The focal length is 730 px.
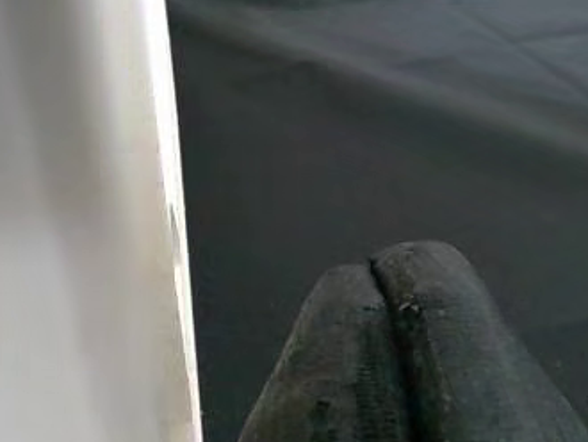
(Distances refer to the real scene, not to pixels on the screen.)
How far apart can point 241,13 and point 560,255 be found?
10.08 inches

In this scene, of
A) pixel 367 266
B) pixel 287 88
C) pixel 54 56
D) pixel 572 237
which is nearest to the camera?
pixel 54 56

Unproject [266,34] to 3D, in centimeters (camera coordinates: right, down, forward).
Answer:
(-1.5, -10.2, 39.8)

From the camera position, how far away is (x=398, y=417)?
2.53 inches

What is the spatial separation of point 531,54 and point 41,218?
353 mm

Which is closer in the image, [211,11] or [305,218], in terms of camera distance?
[305,218]

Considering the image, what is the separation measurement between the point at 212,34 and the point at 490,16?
6.37 inches

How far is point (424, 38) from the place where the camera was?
392mm

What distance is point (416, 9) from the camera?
0.43 meters

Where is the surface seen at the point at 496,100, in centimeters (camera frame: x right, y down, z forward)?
(9.4, -5.6, 33.0)

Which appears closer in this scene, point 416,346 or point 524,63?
point 416,346

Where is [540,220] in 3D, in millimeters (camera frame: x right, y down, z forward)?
(89, 0, 256)

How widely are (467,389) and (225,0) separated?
407 millimetres

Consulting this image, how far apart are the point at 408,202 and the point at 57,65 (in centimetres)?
21.8

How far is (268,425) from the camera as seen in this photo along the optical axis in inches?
2.63

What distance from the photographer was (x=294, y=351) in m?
0.07

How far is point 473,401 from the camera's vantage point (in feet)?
0.20

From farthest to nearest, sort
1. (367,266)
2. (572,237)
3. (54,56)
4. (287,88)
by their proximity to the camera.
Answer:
(287,88), (572,237), (367,266), (54,56)

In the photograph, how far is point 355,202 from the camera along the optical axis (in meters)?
0.27

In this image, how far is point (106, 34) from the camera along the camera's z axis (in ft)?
0.20

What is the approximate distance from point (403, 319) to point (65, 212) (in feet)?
0.11

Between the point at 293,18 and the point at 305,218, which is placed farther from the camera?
the point at 293,18

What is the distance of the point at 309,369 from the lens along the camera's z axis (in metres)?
0.07
